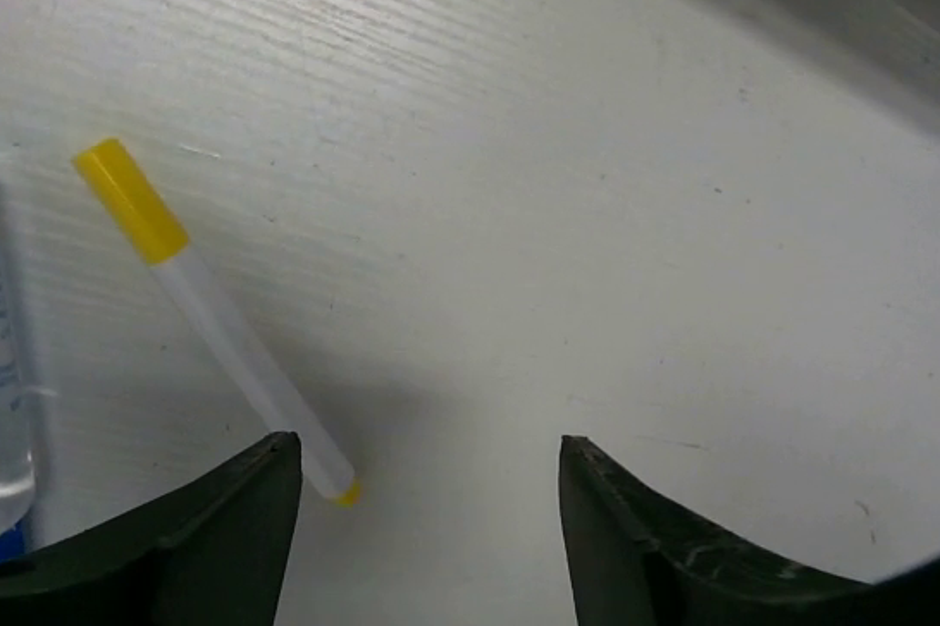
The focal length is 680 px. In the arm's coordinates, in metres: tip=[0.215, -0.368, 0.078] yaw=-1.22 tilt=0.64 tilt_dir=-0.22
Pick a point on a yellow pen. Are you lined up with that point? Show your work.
Yellow pen: pixel (231, 337)
Going straight down, the gripper lands at: (356, 358)
Error right in the image ≈ -0.034 m
Error up in the image ≈ 0.010 m
Image right, in the arm's axes = (cos(yaw), sin(yaw)) = (cos(-1.22), sin(-1.22)) = (0.344, -0.939)
Image up, in the arm's axes = (-sin(yaw), cos(yaw)) = (0.939, 0.344)
Move = error right × image right + error up × image up = -0.034 × (0.344, -0.939) + 0.010 × (0.939, 0.344) = (-0.002, 0.035) m
New position = tip + move = (0.215, -0.368) + (-0.002, 0.035) = (0.213, -0.333) m
Length of the move = √((-0.002)² + 0.035²) = 0.035 m
Lined up (within 0.02 m)? 0.035 ≥ 0.02, so no
